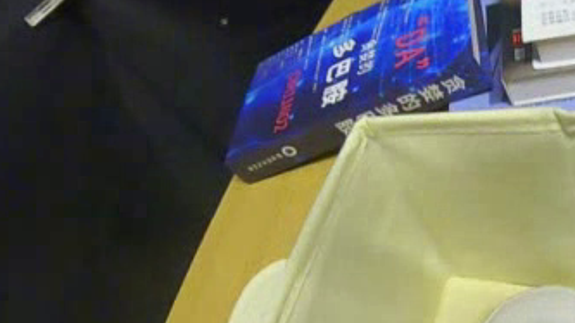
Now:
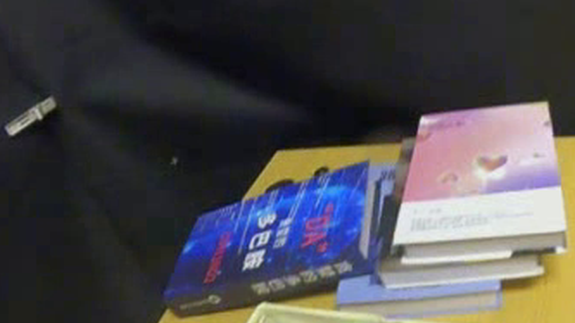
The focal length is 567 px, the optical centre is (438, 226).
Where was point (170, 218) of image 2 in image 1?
[224, 80]
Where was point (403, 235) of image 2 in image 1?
[532, 32]
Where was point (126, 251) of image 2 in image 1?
[183, 135]
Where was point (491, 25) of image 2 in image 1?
out of view
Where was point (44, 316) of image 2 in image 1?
[97, 220]
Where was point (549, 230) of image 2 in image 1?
out of view
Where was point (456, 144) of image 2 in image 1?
out of view
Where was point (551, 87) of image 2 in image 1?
out of view
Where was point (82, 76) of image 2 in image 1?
out of view
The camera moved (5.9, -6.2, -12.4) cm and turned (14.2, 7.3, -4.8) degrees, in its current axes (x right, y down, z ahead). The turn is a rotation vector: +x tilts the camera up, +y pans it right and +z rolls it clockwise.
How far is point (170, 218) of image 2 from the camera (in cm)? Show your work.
Match in image 1: (224, 80)
Lens distortion: too large to triangulate
Depth by eye ~ 104.3 cm
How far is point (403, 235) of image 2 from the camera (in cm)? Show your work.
Match in image 1: (532, 32)
Lens distortion: too large to triangulate
Depth by eye ~ 52.2 cm
